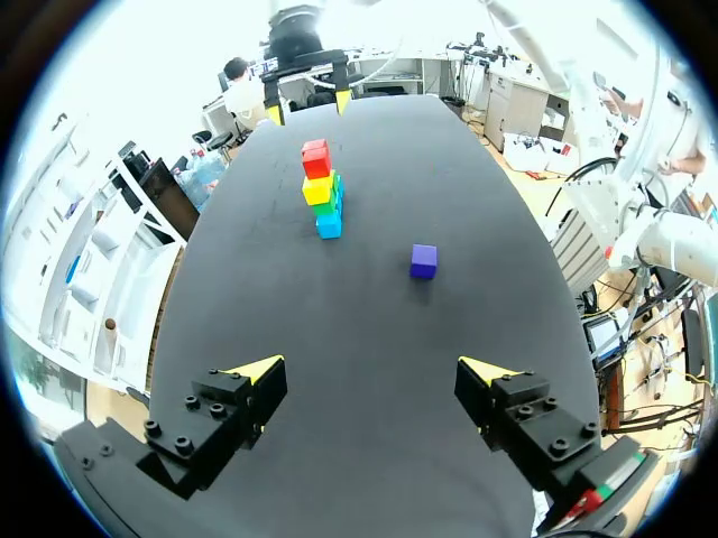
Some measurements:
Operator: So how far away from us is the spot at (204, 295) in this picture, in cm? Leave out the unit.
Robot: 32
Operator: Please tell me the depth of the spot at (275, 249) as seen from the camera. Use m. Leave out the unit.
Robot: 0.35
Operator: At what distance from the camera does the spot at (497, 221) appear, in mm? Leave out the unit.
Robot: 334
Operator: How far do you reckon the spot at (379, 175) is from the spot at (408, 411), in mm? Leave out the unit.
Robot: 389
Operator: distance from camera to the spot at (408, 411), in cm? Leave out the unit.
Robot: 22
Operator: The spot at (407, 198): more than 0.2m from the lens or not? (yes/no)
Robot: Yes
